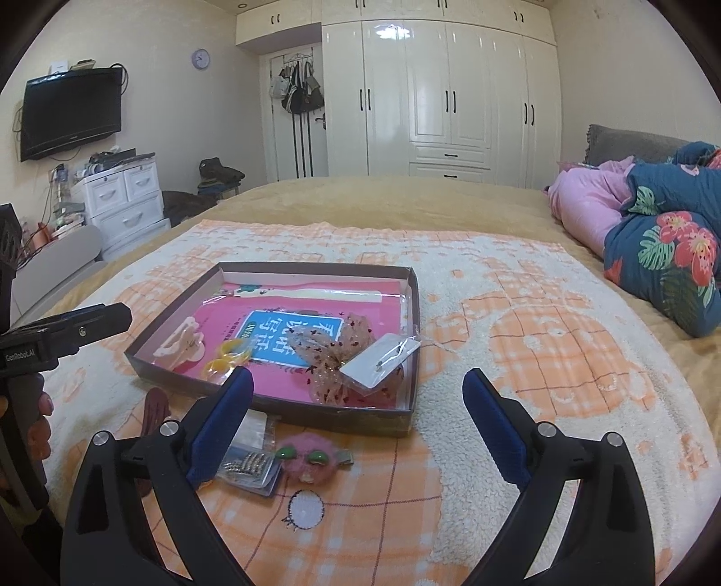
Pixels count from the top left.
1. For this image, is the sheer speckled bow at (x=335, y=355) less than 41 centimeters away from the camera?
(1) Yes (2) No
1
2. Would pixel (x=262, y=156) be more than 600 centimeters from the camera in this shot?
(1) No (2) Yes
1
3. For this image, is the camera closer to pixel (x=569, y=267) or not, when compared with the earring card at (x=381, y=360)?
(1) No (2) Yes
1
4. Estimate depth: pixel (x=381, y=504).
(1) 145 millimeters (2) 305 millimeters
1
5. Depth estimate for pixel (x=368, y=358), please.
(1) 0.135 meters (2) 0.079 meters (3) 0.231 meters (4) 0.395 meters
3
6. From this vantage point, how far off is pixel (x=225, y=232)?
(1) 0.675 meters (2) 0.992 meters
1
